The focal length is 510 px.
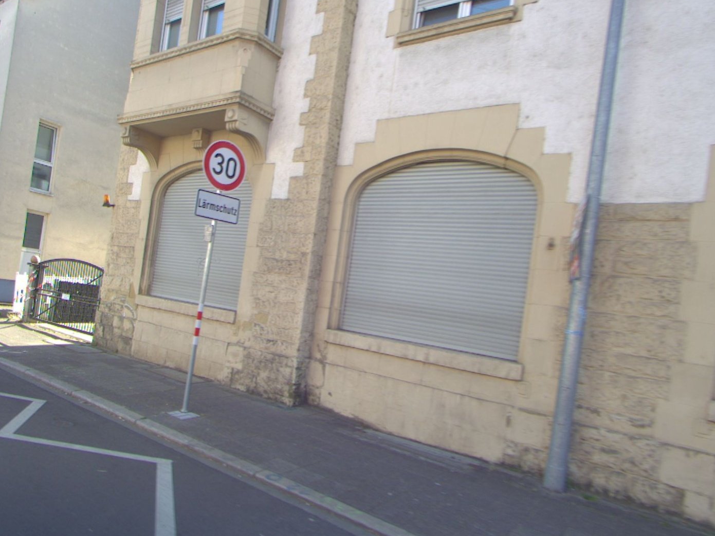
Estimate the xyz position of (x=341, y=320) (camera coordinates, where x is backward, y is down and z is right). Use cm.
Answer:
(-731, 73, -25)

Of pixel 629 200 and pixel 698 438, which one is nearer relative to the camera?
pixel 698 438

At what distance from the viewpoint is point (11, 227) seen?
14.4m

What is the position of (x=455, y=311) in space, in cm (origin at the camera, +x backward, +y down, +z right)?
(-646, 52, 121)

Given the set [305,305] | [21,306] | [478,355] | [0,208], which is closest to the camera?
[478,355]

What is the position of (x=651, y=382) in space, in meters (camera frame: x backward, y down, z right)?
(-5.15, 1.07, 2.80)

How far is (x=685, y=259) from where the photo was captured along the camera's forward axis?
5.16m

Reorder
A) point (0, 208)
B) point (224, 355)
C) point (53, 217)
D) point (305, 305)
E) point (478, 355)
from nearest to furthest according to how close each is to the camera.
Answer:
point (478, 355) < point (305, 305) < point (224, 355) < point (0, 208) < point (53, 217)

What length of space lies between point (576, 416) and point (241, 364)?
4.54m

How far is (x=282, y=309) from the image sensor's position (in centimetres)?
729

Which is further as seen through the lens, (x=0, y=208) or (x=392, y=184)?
(x=0, y=208)

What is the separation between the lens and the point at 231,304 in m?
8.17

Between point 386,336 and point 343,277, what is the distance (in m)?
1.04

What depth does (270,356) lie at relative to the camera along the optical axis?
7.28m

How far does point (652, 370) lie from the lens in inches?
203

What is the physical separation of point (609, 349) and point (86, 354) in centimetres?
838

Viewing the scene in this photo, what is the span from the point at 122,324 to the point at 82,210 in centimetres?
881

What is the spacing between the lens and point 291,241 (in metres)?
7.36

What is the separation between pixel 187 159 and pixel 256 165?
1.72 m

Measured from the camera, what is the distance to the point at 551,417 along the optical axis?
218 inches

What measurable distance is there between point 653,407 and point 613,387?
1.17 ft

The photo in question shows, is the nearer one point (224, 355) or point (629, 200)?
point (629, 200)

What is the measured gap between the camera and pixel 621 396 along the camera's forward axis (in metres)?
5.26
